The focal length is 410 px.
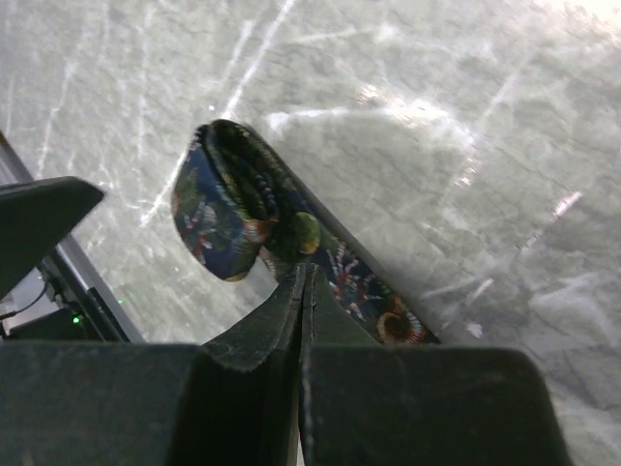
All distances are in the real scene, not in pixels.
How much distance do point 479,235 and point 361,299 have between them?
56mm

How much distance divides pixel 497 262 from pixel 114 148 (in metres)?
0.274

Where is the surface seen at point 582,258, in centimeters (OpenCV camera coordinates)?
(8.2, 0.8, 12.0)

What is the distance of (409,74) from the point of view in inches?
5.45

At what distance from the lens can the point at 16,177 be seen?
1.611ft

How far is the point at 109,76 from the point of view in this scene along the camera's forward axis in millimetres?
276

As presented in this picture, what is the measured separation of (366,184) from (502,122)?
0.185 feet

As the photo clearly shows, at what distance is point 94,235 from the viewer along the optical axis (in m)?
0.378

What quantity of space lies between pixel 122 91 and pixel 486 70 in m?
0.236

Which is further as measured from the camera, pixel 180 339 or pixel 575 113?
pixel 180 339

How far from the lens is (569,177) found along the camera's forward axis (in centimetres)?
11.6

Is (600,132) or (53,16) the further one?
(53,16)

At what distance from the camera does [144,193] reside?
28.9 cm

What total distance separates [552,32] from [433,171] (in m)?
0.053

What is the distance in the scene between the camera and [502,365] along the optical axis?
33 millimetres

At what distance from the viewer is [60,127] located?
0.358 meters

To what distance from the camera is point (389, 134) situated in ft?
0.493

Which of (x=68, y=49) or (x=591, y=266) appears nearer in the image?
(x=591, y=266)

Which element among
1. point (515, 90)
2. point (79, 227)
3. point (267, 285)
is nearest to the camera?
point (515, 90)

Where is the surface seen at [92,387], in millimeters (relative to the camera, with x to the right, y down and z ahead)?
(-17, 12, 32)

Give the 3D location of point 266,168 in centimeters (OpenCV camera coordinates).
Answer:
(-2.0, -3.0, 18.8)

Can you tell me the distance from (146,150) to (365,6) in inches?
7.25

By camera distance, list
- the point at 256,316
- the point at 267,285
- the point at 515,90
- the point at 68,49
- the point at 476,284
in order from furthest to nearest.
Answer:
the point at 68,49
the point at 267,285
the point at 476,284
the point at 515,90
the point at 256,316
